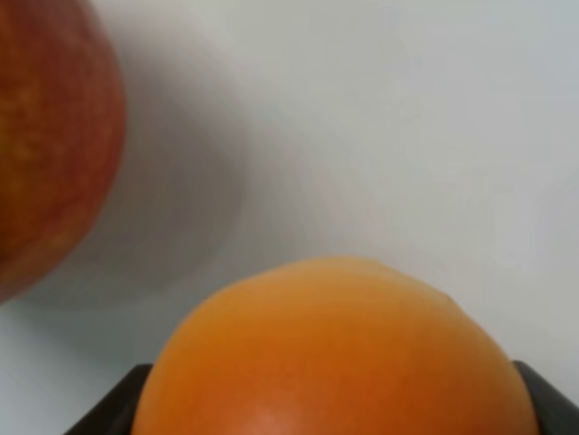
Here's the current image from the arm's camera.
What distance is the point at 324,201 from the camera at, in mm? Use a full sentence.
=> The z-distance from the camera to the point at 324,201 is 166 millimetres.
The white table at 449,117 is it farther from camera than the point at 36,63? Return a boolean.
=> true
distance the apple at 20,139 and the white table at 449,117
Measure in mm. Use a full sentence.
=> A straight line from the apple at 20,139 to the white table at 449,117 would be 101 millimetres long.
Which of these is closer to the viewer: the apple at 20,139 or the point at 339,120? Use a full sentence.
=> Of the apple at 20,139 and the point at 339,120, the camera is closer to the apple at 20,139.
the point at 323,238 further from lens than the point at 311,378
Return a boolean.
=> true
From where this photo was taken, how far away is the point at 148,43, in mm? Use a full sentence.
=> Looking through the camera, the point at 148,43 is about 158 millimetres away.
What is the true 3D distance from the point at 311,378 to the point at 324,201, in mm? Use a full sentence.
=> Taking depth into account, the point at 311,378 and the point at 324,201 are 93 millimetres apart.
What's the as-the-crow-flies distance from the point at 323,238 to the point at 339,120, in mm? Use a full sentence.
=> The straight-line distance between the point at 323,238 and the point at 339,120 is 31 millimetres.
